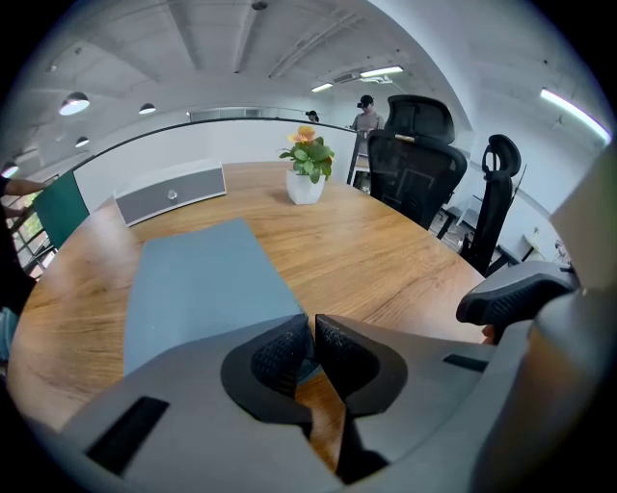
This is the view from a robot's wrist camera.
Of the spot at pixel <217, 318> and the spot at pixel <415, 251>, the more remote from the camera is the spot at pixel <415, 251>.
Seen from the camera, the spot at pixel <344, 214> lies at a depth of 30.9 centimetres.
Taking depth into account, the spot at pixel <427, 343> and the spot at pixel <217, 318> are 15.8 centimetres apart.
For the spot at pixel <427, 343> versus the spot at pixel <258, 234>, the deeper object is the spot at pixel <258, 234>.
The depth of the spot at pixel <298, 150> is 22.9 centimetres.
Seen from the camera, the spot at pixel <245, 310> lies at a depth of 12.3 centimetres.
